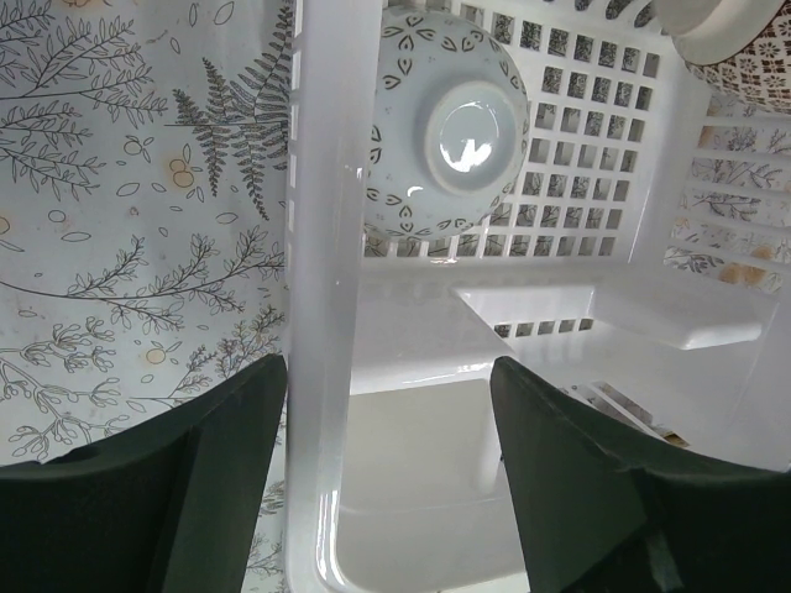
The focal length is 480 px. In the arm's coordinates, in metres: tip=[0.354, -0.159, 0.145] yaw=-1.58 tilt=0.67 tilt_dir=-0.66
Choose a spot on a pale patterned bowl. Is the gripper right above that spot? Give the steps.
Pale patterned bowl: at (451, 122)
Where the gripper would land: (282, 260)
Error right in the image ≈ 0.060 m
Error up in the image ≈ 0.071 m
Image right, in the arm's axes = (cos(yaw), sin(yaw)) = (cos(-1.58), sin(-1.58)) = (-0.009, -1.000)
Image up, in the arm's axes = (-sin(yaw), cos(yaw)) = (1.000, -0.009)
Move = error right · image right + error up · image up = 0.060 · (-0.009, -1.000) + 0.071 · (1.000, -0.009) = (0.070, -0.061) m
Target = tip + move = (0.354, -0.159) + (0.070, -0.061) = (0.424, -0.220) m
Length of the move = √(0.070² + (-0.061)²) = 0.093 m
Lined up (within 0.02 m)? 0.093 ≥ 0.02, so no
